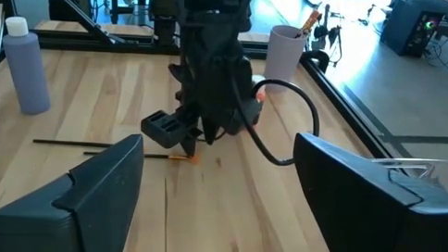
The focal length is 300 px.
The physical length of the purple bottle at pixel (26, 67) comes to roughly 16.5 cm.
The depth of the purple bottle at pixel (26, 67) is 47.2 cm.
